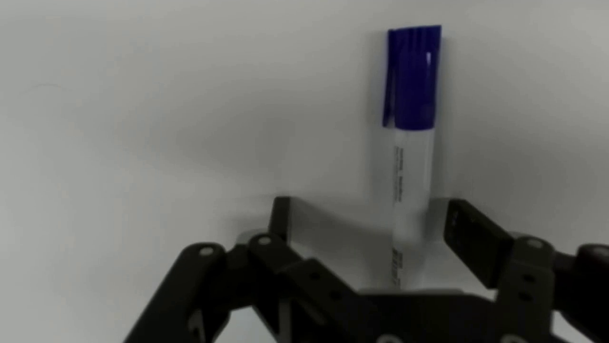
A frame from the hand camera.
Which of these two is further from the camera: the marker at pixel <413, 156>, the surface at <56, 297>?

surface at <56, 297>

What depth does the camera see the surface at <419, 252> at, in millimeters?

164

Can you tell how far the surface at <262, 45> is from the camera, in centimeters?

14

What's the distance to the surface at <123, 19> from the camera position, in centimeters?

14

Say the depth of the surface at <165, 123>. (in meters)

0.16

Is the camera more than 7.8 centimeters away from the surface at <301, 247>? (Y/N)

Y

